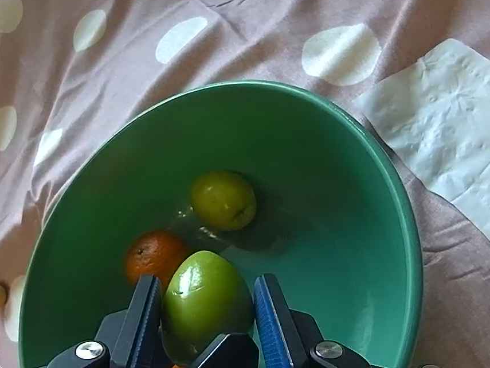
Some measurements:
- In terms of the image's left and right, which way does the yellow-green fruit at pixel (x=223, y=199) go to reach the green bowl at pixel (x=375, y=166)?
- Right
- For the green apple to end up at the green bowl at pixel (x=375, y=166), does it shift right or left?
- Right
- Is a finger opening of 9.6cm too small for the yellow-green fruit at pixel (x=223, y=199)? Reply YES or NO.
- NO
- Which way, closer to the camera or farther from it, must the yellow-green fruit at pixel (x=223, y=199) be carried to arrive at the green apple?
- Closer
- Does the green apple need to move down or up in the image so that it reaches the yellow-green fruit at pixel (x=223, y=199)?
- Up
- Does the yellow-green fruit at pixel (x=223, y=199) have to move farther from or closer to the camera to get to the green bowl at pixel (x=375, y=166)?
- Closer
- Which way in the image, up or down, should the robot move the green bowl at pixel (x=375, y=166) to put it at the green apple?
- Down
